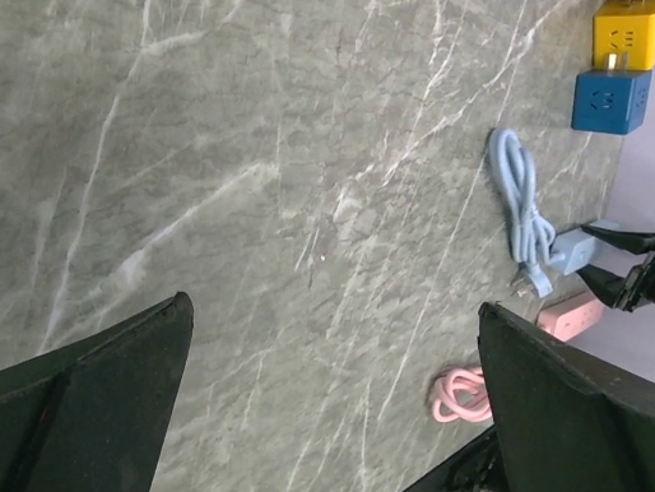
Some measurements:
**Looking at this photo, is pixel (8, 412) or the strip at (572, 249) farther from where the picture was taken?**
The strip at (572, 249)

